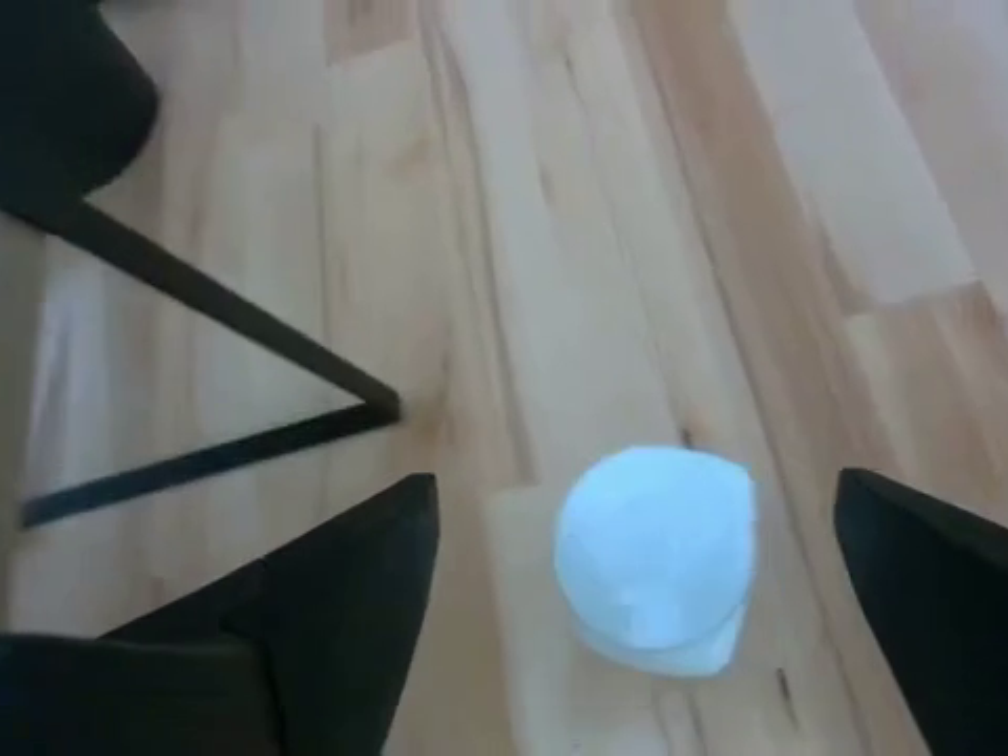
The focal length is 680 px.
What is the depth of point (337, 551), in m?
0.076
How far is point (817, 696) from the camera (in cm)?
19.0
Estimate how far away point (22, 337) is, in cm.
11.2
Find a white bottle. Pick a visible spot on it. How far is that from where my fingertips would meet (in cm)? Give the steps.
Where the fingertips would meet: pixel (636, 504), depth: about 11.0 cm
White bottle: pixel (656, 557), depth: about 12.7 cm
Forward = object depth - fingertip depth = 12.7 - 11.0 = 1.7 cm
Right of the fingertips: about 0.5 cm
Down from the fingertips: about 1.3 cm
Straight-line distance = sqrt(forward^2 + right^2 + down^2) = sqrt(1.7^2 + 0.5^2 + 1.3^2) = 2.2 cm
